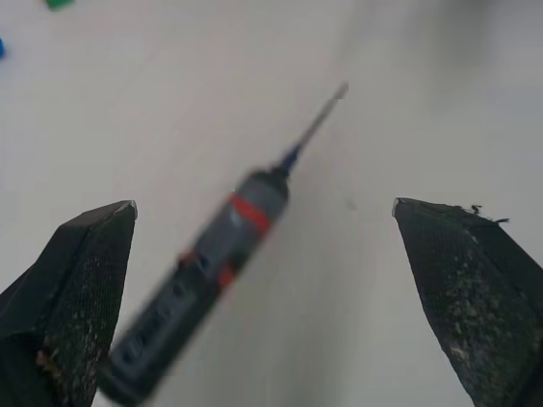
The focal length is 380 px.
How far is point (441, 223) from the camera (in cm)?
8.2
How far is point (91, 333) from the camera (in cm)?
7.2
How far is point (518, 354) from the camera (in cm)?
5.9
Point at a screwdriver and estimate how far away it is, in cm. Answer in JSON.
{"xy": [140, 361], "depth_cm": 11.9}
